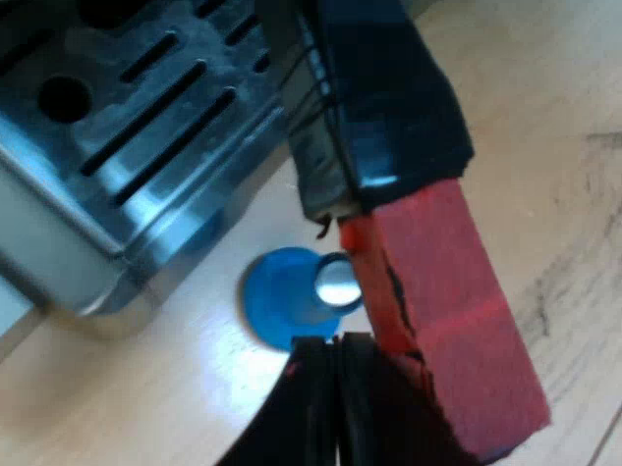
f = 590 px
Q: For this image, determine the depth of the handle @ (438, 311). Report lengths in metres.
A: 0.099
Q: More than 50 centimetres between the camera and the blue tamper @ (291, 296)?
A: no
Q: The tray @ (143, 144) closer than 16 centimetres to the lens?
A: no
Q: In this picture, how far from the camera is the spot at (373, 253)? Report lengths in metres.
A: 0.103
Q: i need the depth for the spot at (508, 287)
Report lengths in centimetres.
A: 33.4
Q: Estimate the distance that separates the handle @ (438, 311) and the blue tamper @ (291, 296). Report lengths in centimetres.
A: 15.6
